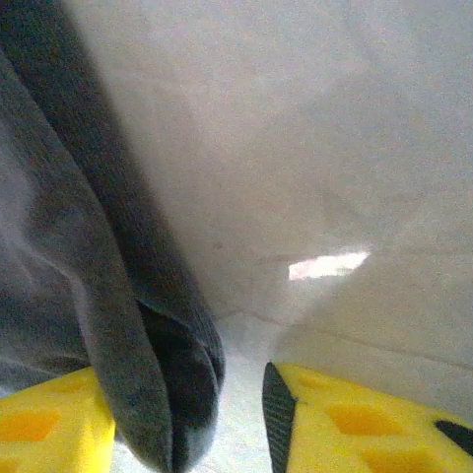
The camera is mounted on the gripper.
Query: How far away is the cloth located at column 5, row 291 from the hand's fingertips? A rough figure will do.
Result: 0.06 meters
